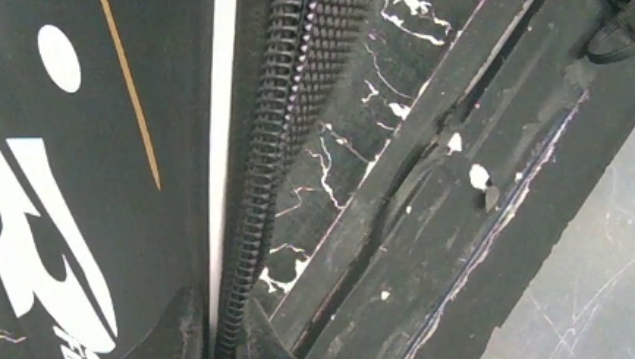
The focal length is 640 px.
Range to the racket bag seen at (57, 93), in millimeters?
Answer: Around 266 millimeters.
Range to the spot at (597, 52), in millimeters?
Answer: Around 420 millimeters.
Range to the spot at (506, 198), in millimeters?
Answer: Around 412 millimeters.
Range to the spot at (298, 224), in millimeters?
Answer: Around 340 millimeters.
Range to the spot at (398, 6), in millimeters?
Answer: Around 344 millimeters.
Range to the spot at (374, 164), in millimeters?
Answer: Around 357 millimeters.
